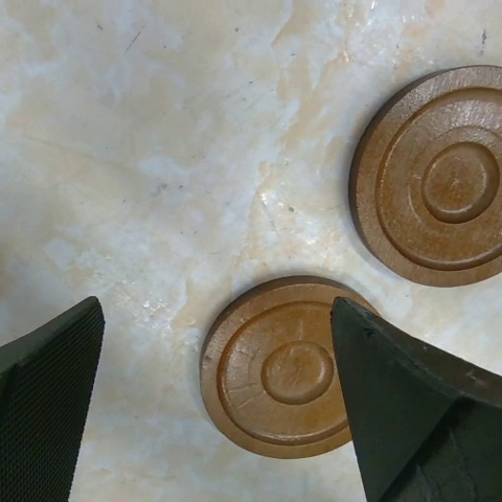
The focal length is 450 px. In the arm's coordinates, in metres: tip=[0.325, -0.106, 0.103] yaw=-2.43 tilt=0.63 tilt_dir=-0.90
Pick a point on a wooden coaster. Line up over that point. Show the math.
Wooden coaster: pixel (462, 157)
Going straight down, the gripper lands at: (211, 248)
Offset right in the image ≈ 0.126 m
Offset up in the image ≈ 0.048 m
Image right, in the arm's axes = (cos(yaw), sin(yaw)) = (cos(-2.43), sin(-2.43)) = (-0.757, -0.653)
Image up, in the arm's axes = (-sin(yaw), cos(yaw)) = (0.653, -0.757)
Move = offset right × image right + offset up × image up = 0.126 × (-0.757, -0.653) + 0.048 × (0.653, -0.757) = (-0.064, -0.119) m
Target = tip + move = (0.325, -0.106) + (-0.064, -0.119) = (0.261, -0.225) m
Distance to move = √((-0.064)² + (-0.119)²) = 0.135 m
Lined up to begin with (within 0.02 m)? 0.135 ≥ 0.02, so no
